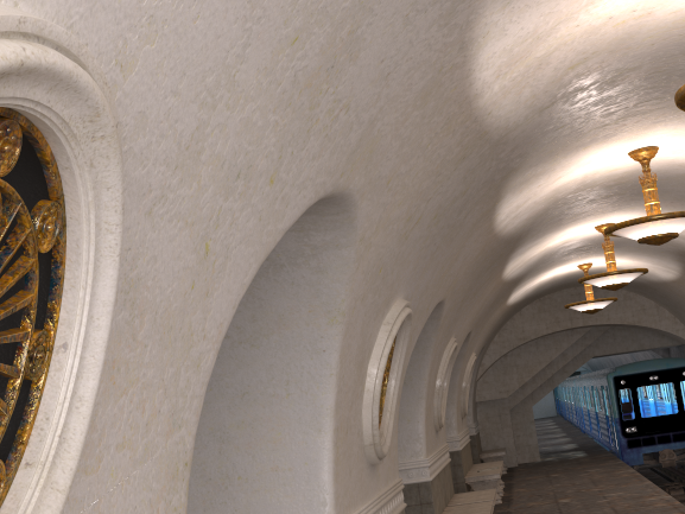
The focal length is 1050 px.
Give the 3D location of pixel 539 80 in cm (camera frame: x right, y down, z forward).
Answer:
(123, -110, 648)

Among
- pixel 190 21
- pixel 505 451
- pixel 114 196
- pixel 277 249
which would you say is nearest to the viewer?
pixel 114 196

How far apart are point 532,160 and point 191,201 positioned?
605cm

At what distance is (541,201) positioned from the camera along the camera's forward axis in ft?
36.2

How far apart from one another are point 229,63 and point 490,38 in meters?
2.51

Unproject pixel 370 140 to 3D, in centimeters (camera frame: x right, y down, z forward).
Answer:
(13, -52, 471)

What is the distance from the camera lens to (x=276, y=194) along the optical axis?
12.5ft

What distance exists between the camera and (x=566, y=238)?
15263mm

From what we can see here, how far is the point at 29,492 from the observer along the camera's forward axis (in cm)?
227

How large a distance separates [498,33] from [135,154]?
2.97 metres

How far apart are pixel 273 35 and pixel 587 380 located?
101ft

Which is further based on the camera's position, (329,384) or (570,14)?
(329,384)

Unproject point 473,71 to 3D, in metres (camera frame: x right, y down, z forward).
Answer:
(0.67, -0.95, 5.37)

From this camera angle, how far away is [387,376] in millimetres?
8135

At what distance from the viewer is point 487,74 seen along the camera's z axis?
561 cm

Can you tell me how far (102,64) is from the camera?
2278 mm

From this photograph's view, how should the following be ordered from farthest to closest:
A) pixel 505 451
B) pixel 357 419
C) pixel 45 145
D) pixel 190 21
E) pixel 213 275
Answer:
pixel 505 451 > pixel 357 419 > pixel 213 275 > pixel 190 21 > pixel 45 145

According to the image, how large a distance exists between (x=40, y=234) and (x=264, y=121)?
1272 mm

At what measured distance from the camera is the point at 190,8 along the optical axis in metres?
2.54

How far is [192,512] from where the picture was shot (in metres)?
6.26

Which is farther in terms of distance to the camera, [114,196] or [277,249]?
[277,249]

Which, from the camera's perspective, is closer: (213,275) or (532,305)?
(213,275)

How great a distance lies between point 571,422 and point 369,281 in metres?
43.7
